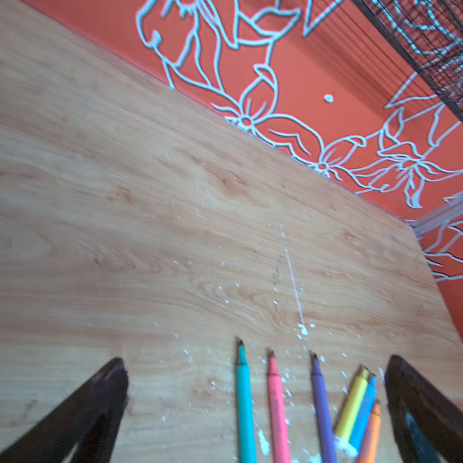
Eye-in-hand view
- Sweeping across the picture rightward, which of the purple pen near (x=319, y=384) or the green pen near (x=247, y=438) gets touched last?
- the purple pen
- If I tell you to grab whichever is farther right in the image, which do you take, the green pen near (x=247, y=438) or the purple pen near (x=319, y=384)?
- the purple pen
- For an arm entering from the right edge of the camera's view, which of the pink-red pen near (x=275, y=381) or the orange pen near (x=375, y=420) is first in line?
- the orange pen
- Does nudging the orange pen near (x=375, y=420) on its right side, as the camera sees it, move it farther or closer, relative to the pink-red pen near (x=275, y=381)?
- closer
